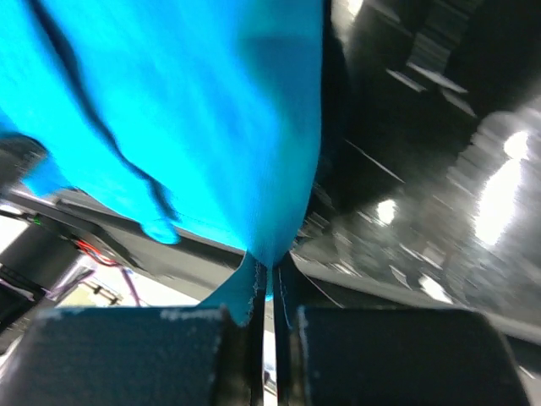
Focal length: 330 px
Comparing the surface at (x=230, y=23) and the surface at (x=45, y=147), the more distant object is the surface at (x=45, y=147).
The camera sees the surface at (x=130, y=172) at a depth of 15.1 centimetres.
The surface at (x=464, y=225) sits 8.9 centimetres from the camera.
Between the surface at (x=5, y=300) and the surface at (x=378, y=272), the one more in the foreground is the surface at (x=378, y=272).
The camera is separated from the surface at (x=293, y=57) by 7.1 centimetres.
